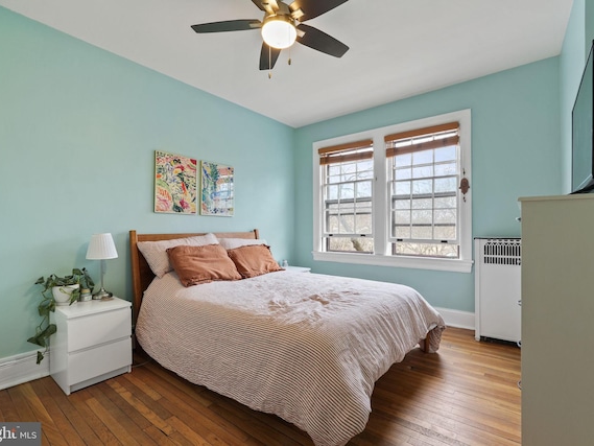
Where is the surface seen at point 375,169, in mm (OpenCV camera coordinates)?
(1055, -714, 3889)

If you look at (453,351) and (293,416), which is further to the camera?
(453,351)

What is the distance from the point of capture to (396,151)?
370cm

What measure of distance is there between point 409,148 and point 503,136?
958 mm

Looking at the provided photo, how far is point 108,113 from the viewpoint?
2.72 metres

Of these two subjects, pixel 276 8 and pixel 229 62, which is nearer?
pixel 276 8

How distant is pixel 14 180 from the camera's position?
7.31ft

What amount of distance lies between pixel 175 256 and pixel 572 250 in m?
2.72

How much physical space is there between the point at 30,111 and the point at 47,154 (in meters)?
0.33

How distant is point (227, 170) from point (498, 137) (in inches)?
122

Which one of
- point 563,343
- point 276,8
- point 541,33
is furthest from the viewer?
point 541,33

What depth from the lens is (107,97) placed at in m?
2.72

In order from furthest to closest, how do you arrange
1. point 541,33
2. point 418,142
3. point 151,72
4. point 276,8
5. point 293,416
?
point 418,142 → point 151,72 → point 541,33 → point 276,8 → point 293,416

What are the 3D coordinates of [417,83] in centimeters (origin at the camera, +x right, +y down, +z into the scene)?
(134, -156, 322)

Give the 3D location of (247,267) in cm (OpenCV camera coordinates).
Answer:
(-51, 47, 307)

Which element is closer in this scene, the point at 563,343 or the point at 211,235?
the point at 563,343

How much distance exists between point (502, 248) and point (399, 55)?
210 centimetres

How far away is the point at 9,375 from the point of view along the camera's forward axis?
2164 millimetres

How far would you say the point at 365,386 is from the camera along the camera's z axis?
154 cm

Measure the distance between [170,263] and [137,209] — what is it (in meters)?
0.65

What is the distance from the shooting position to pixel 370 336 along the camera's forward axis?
1.77m

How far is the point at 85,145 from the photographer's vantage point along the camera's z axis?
258cm

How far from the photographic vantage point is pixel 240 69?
2.99m
